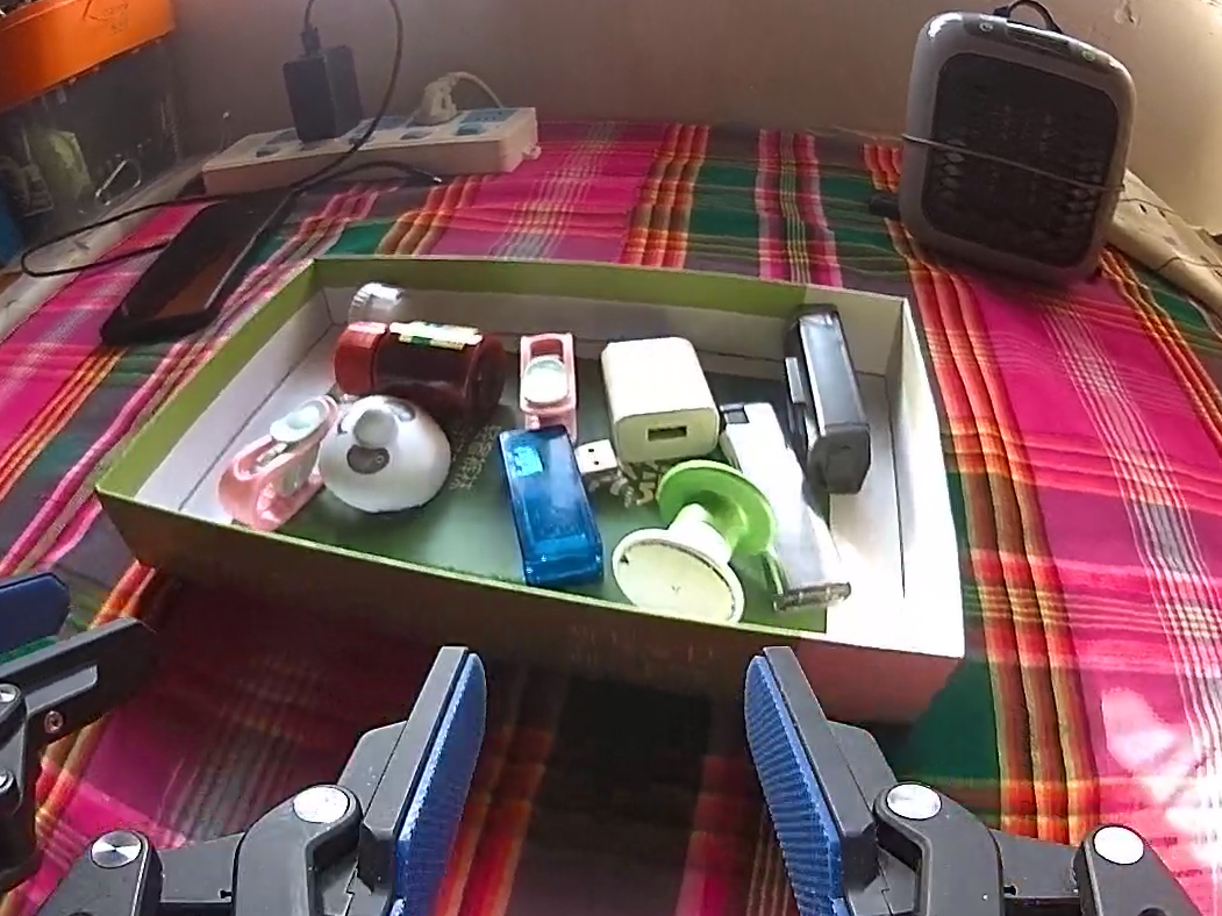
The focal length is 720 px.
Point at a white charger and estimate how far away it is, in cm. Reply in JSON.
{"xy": [658, 395], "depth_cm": 22.1}
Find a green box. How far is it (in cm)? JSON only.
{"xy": [499, 620], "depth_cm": 16.3}
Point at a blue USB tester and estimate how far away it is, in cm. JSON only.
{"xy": [548, 503], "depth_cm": 19.7}
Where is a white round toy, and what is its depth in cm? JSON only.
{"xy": [383, 457], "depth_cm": 20.8}
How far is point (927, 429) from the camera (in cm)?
19.1
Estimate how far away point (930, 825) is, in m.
0.072
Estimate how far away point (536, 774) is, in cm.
16.0
